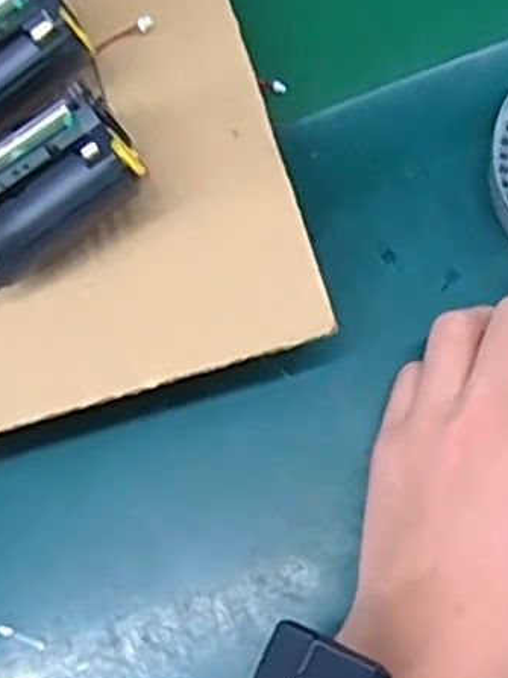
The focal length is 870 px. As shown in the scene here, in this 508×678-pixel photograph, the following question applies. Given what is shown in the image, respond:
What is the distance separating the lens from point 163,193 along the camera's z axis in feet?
1.113

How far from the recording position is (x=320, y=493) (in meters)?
0.348

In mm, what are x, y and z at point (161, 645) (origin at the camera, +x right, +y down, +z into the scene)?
(-35, 117, 342)

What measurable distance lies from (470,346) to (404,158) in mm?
114

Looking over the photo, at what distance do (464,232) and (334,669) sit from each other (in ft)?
0.652

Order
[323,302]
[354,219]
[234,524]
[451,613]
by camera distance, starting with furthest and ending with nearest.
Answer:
[354,219] → [234,524] → [323,302] → [451,613]

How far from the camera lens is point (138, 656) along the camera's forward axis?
343mm

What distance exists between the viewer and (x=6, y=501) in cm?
36.2

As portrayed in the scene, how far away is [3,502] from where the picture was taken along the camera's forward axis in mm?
363

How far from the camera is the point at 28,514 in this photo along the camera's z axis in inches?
14.15

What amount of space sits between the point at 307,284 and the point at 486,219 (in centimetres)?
10.0

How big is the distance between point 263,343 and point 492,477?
0.305 ft

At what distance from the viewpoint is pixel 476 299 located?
361mm

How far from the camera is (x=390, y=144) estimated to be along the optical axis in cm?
38.9

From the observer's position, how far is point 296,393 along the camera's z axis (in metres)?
0.358

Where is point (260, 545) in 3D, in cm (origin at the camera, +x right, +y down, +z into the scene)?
(0.3, 8.1, 34.5)

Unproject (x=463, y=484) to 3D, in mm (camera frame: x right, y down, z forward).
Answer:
(68, 47, 278)

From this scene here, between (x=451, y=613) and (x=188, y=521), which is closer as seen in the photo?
(x=451, y=613)

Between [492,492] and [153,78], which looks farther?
[153,78]

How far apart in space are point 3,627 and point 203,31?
0.824 feet

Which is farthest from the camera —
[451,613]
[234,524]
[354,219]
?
[354,219]

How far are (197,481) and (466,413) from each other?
11.7 centimetres

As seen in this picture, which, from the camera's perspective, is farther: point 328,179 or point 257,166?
point 328,179
